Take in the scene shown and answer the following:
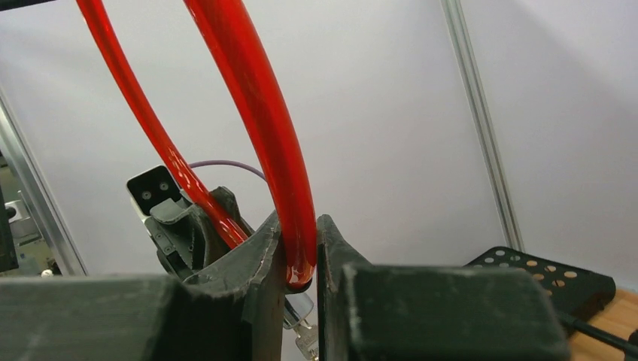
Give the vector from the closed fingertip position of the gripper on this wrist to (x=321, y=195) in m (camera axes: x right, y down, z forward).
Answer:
(0.020, 0.022, 0.628)

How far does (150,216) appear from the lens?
1.017 ft

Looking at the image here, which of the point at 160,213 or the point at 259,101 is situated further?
the point at 160,213

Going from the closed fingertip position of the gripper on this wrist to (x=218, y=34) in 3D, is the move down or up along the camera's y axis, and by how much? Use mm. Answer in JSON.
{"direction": "up", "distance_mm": 53}

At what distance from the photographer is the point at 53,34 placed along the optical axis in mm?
609

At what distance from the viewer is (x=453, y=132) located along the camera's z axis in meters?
0.871

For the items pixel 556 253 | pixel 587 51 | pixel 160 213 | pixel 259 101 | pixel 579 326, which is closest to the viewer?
pixel 259 101

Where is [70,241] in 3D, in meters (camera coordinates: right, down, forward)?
(-0.482, 0.124, 0.627)

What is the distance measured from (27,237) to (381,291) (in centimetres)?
78.2

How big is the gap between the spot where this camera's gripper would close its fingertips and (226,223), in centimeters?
8.1

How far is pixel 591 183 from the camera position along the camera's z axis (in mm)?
686

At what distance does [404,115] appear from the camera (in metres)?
0.828

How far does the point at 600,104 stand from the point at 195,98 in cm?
81.4

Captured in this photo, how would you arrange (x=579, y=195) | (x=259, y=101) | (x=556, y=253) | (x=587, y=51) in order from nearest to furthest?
1. (x=259, y=101)
2. (x=587, y=51)
3. (x=579, y=195)
4. (x=556, y=253)

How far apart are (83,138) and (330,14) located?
597 mm

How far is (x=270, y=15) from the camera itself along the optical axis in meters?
0.722

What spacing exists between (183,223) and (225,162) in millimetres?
469

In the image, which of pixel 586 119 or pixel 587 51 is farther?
pixel 586 119

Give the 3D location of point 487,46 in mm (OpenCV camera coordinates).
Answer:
(430, -331, 800)

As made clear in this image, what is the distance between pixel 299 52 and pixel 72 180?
21.31 inches

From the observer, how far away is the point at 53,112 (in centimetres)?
61.4

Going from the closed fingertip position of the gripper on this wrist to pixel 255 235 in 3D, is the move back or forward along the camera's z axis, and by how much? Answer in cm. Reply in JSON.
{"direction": "back", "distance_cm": 4.1}

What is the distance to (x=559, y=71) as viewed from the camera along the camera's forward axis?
667 mm

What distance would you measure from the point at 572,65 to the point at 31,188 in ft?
3.520

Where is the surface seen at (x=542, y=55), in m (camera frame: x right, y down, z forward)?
(0.489, -0.266, 0.687)

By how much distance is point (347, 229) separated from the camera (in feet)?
2.625

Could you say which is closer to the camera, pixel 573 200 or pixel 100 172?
pixel 100 172
